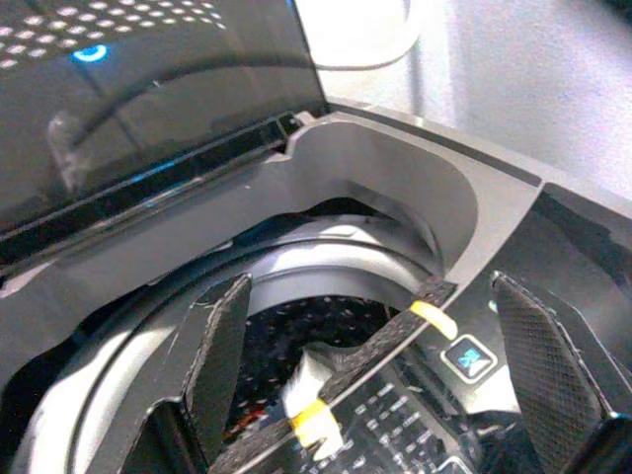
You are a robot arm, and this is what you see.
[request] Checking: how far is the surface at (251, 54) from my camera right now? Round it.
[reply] about 42cm
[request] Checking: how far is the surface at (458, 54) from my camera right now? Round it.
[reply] about 72cm
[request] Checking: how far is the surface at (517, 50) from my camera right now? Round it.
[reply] about 62cm
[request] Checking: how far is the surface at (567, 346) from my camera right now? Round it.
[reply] about 8cm
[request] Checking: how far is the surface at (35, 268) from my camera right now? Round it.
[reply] about 36cm
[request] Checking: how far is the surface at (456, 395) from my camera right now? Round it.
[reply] about 17cm
